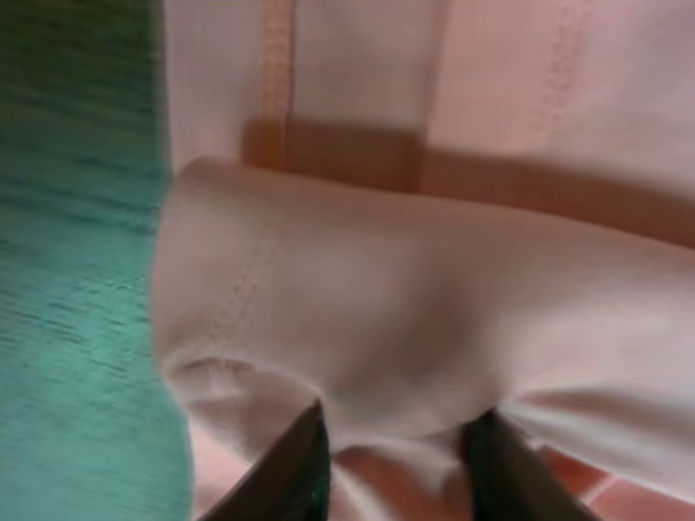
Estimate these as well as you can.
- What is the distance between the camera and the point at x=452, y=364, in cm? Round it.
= 8
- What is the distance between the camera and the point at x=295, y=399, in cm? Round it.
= 9
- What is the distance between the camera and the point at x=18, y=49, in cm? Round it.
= 8
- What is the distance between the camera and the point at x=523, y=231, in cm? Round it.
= 7
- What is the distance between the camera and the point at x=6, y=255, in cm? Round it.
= 10
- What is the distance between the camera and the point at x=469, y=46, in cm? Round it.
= 7
